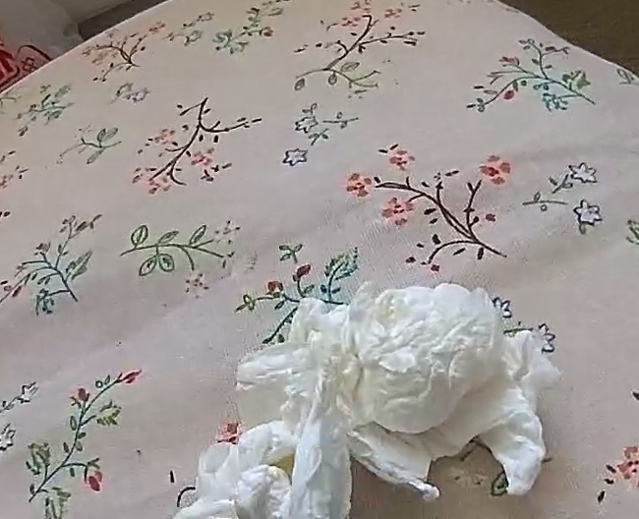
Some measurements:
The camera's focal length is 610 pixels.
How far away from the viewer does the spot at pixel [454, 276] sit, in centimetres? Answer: Approx. 18 cm
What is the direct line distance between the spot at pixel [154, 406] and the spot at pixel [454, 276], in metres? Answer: Approx. 0.10 m
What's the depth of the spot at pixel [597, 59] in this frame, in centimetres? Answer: Approx. 23 cm
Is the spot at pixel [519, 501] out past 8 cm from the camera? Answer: Yes
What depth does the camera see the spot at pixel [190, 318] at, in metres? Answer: Approx. 0.19 m
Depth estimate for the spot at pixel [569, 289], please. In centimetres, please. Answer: Approx. 17 cm
